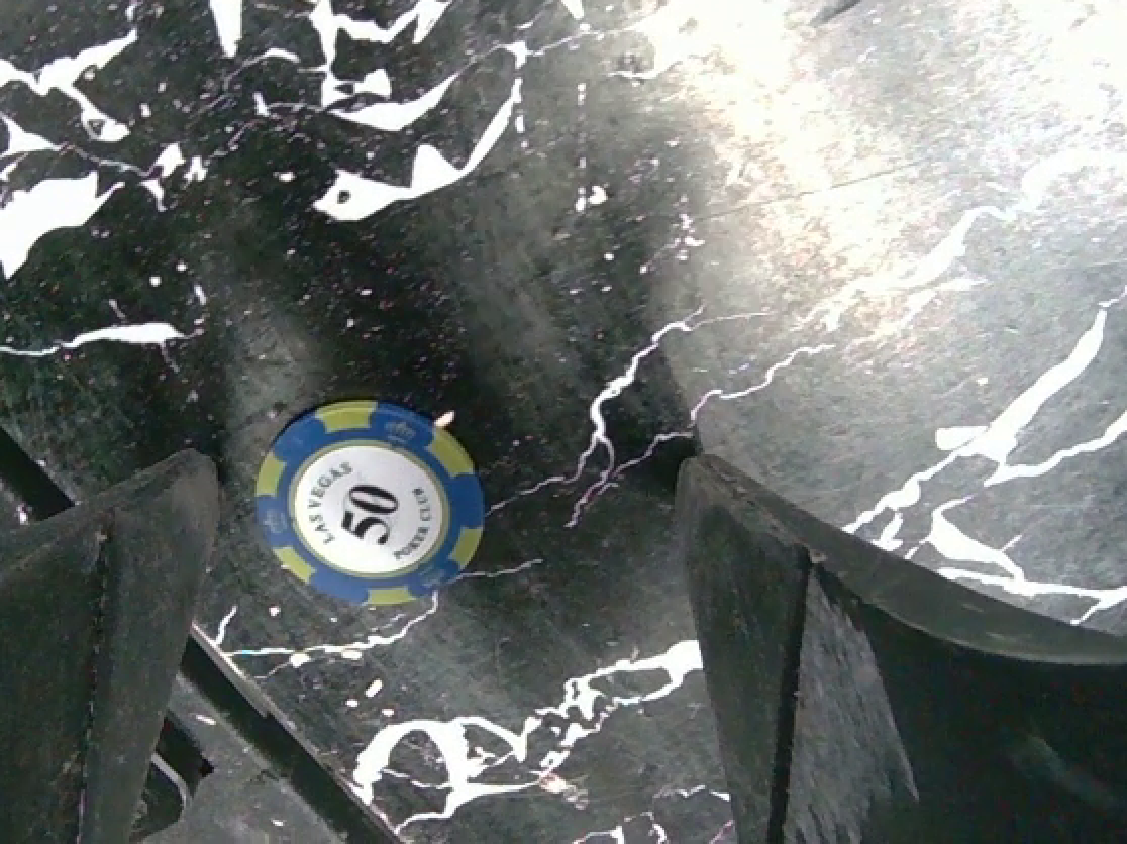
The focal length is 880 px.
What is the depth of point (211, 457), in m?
0.153
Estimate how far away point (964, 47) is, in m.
0.125
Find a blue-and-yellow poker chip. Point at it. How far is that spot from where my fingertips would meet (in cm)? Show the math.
Where the fingertips would meet: at (439, 472), depth ≈ 14.9 cm
Blue-and-yellow poker chip: at (368, 501), depth ≈ 15.4 cm
Forward = object depth - fingertip depth = 15.4 - 14.9 = 0.5 cm
Right of the fingertips ≈ -1.3 cm
Down from the fingertips ≈ 0.6 cm
Distance = √(forward² + right² + down²) = √(0.5² + (-1.3)² + 0.6²) = 1.5 cm
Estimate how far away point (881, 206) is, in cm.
13.4
